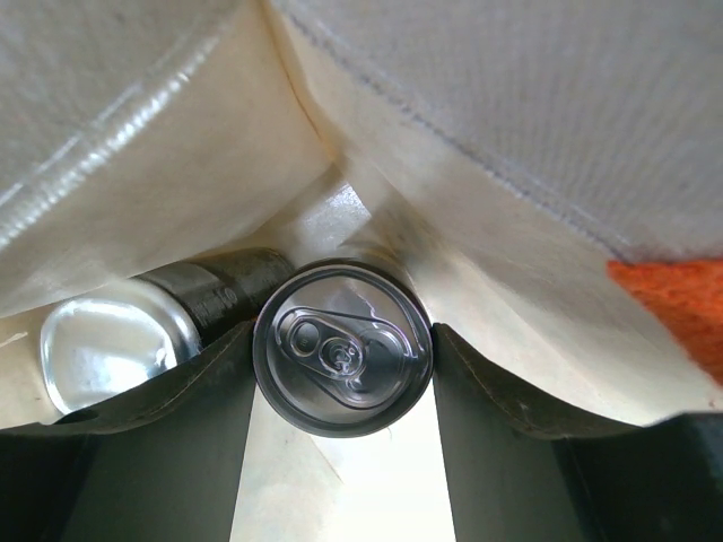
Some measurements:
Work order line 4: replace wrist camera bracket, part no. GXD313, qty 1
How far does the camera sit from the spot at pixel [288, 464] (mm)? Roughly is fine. The spot at pixel [288, 464] sits about 258 mm away.
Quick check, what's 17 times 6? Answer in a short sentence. 17 times 6 is 102.
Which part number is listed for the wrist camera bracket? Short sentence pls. The part number for the wrist camera bracket is GXD313.
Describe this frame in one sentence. A two-fingered gripper closes around an upright metal can inside a pale fabric-like bag or bin, with another can lying on its side to the left.
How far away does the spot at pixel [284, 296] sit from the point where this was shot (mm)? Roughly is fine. That's 131 mm.
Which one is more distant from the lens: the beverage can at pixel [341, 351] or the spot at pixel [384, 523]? The spot at pixel [384, 523] is deeper.
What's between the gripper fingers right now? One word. Can
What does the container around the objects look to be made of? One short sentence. It looks like a pale fabric material.
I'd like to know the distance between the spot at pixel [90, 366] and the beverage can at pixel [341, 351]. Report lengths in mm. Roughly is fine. Just about 77 mm.
